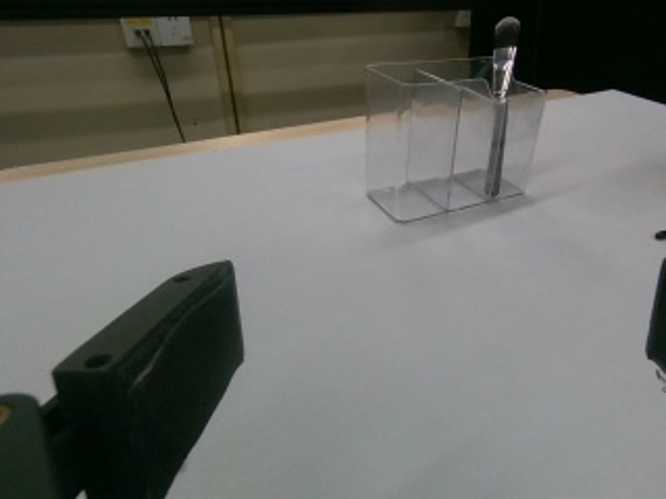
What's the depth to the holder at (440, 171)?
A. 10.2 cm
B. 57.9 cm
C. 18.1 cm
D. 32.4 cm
D
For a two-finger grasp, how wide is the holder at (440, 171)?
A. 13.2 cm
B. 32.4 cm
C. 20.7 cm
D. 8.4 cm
A
